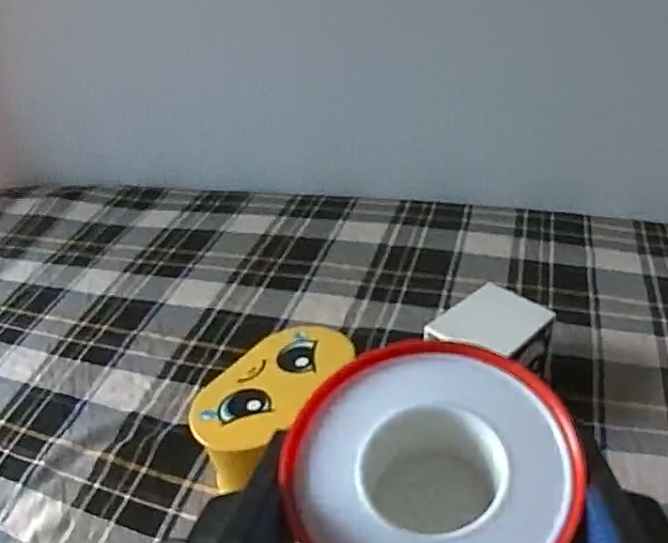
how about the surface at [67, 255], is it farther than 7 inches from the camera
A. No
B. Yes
B
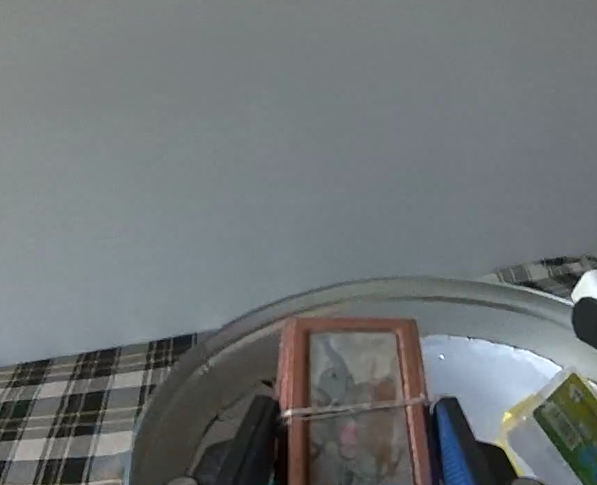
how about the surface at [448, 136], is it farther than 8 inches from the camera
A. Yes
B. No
A
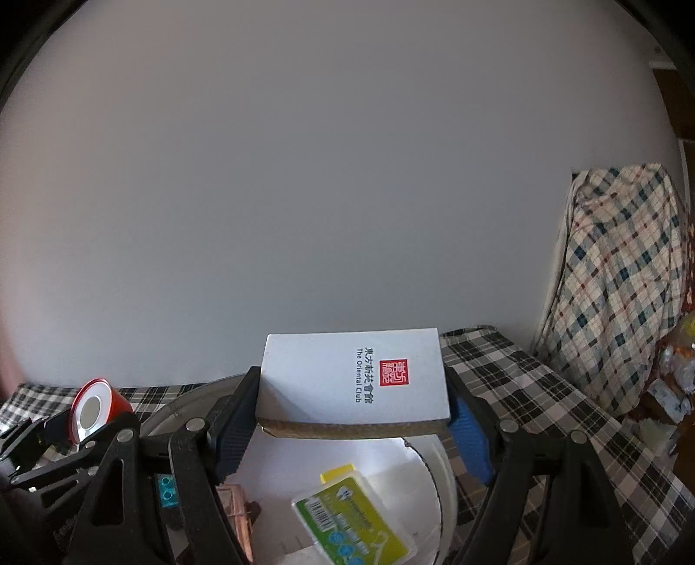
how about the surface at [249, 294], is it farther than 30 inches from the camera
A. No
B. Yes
A
